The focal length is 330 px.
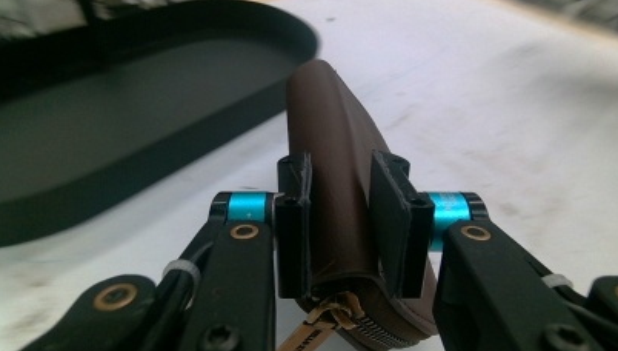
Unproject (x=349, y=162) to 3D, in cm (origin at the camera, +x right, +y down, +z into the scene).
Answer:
(1.5, -0.5, 12.5)

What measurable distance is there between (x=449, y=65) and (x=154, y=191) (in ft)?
1.047

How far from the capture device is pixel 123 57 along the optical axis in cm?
27.8

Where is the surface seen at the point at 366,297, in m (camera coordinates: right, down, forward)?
(0.017, 0.036, 0.097)

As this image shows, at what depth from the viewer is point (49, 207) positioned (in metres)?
0.153

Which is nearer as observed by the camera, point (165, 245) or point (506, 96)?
point (165, 245)

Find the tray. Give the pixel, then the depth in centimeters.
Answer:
[123,123], 22.4 centimeters

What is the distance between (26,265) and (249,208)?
0.133 m

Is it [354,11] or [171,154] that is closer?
[171,154]

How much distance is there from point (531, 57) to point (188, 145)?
41.5 cm

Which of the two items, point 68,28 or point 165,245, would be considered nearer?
point 165,245

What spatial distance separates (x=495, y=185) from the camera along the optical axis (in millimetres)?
223

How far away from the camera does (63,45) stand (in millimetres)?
246

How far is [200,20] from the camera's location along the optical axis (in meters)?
0.312

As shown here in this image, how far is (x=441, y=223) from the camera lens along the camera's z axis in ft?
0.282

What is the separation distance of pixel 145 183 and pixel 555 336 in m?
0.190

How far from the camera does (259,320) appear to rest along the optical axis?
0.051 m

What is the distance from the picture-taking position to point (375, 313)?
9.9cm

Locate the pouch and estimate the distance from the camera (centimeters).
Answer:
(334,154), 12.8 centimeters
